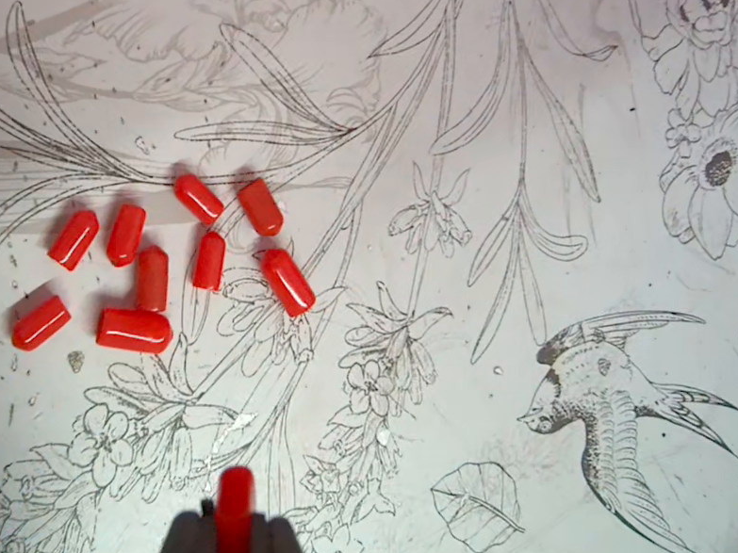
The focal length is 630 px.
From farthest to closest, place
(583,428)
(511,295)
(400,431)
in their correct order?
1. (583,428)
2. (511,295)
3. (400,431)

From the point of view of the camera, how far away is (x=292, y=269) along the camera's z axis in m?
0.227

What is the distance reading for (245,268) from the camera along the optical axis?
0.221 m

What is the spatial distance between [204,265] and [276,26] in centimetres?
8.6

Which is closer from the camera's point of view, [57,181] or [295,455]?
[57,181]

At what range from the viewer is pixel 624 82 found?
32.6 cm

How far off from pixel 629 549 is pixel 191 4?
0.296 meters

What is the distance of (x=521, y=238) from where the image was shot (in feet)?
0.963

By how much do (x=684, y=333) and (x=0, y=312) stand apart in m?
0.314

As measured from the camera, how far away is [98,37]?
18.7 cm

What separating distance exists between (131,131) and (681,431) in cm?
29.5

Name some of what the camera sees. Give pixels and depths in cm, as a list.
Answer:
- screw protection sleeves [154, 268]: 19.6 cm

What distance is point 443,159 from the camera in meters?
0.268

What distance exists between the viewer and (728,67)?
1.214 ft

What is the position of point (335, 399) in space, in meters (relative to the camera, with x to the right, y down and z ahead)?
(-0.015, 0.042, 0.245)

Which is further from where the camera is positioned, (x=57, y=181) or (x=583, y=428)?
(x=583, y=428)

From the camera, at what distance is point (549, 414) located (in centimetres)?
30.6

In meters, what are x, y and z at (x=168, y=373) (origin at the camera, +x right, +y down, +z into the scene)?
(-0.068, 0.030, 0.208)
